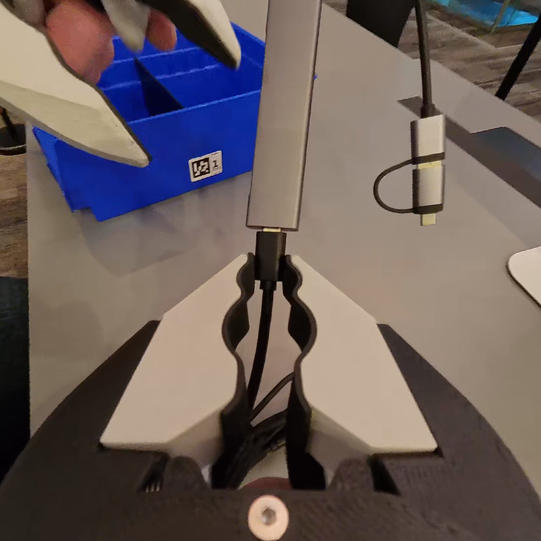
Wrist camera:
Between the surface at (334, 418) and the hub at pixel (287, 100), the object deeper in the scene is the hub at pixel (287, 100).
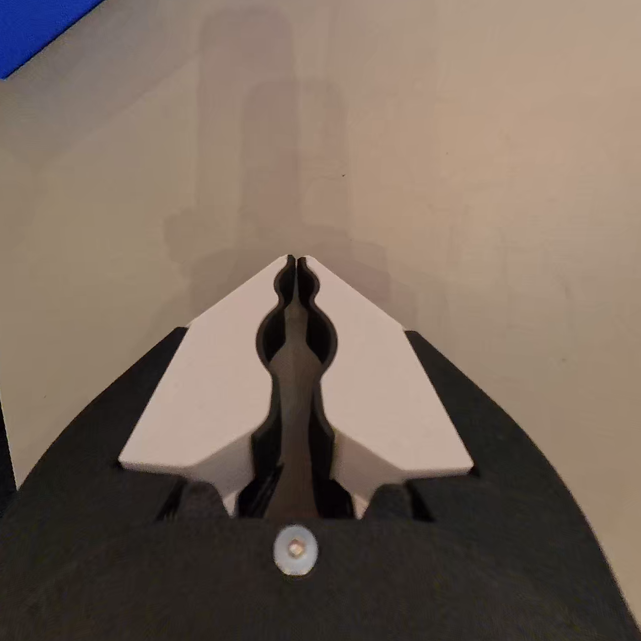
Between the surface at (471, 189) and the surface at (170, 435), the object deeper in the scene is the surface at (471, 189).
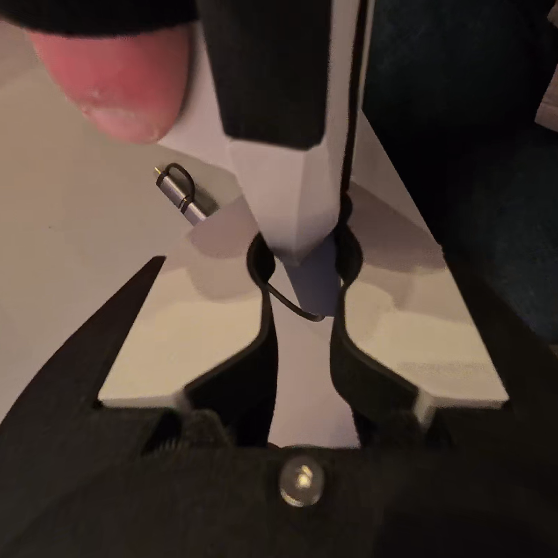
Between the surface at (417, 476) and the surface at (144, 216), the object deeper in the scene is the surface at (144, 216).
